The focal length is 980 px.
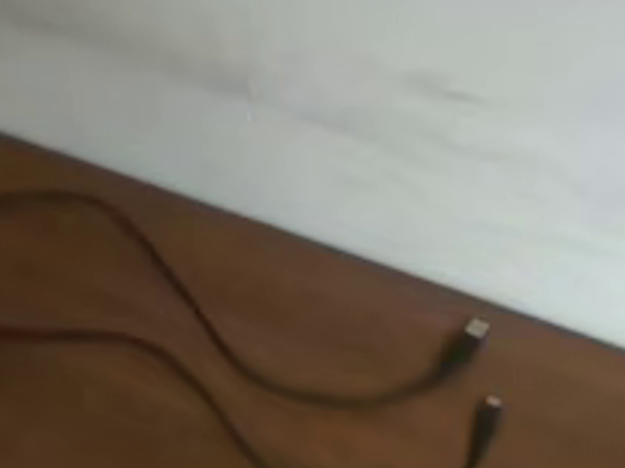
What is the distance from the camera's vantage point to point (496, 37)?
1.613 feet

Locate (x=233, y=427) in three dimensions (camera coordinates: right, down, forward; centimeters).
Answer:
(-4.9, 11.9, 59.5)

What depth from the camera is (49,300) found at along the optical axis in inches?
24.95

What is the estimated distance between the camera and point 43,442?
0.578 metres

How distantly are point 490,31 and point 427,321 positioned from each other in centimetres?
22.4

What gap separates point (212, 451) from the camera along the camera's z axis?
1.921ft

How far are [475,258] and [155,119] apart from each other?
0.225 meters

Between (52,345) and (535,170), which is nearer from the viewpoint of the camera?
(535,170)

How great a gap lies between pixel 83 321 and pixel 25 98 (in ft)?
0.538

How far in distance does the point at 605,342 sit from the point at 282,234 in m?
0.226

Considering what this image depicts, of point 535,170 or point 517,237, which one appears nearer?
point 535,170

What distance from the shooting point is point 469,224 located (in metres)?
0.613

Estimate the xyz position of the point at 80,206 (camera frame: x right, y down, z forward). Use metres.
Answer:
(-0.163, -0.018, 0.677)

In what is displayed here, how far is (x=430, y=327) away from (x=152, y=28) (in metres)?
0.260

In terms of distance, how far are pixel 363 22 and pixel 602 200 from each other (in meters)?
0.168

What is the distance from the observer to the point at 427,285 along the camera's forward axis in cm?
66.6

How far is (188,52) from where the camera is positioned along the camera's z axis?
22.70 inches

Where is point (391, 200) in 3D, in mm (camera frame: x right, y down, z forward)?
(48, -20, 619)

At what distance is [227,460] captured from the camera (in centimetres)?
58.3

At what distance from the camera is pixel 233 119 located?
0.610m
